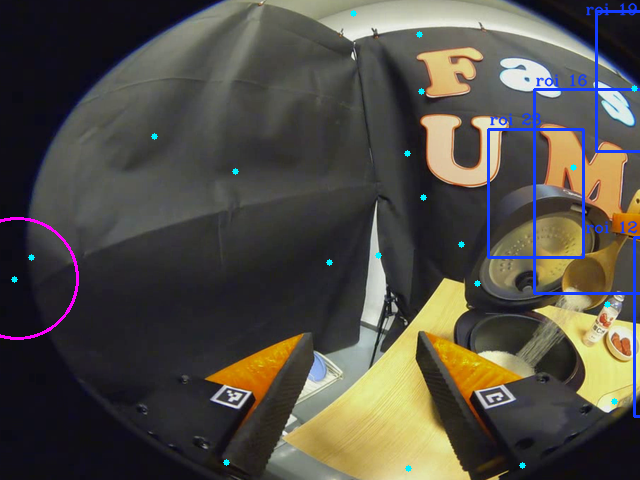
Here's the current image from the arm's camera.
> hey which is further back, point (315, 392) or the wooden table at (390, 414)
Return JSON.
{"answer": "point (315, 392)"}
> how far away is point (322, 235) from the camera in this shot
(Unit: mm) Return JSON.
{"answer_mm": 752}
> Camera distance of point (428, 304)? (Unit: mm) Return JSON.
{"answer_mm": 626}
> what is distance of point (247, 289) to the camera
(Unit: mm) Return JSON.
{"answer_mm": 565}
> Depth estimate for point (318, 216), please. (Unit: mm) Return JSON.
{"answer_mm": 713}
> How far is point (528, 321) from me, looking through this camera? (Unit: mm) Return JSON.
{"answer_mm": 244}
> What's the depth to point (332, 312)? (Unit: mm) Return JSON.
{"answer_mm": 1061}
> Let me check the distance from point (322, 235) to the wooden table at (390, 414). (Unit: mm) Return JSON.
{"answer_mm": 613}
